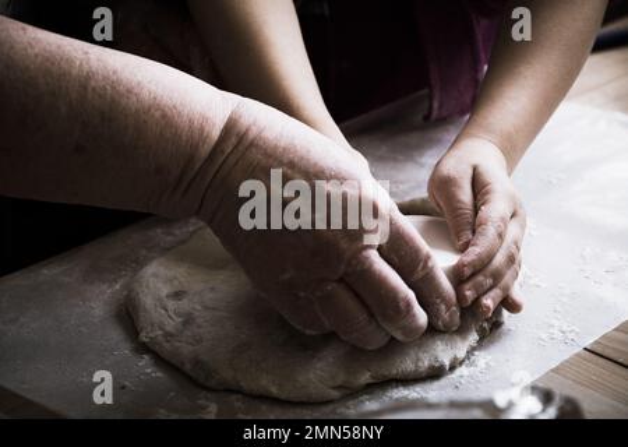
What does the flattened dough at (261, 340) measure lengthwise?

Based on the photo, the length of the flattened dough at (261, 340) is estimated at 21.5 cm.

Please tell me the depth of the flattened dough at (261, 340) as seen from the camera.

The estimated depth of the flattened dough at (261, 340) from the camera is 82.5 cm.

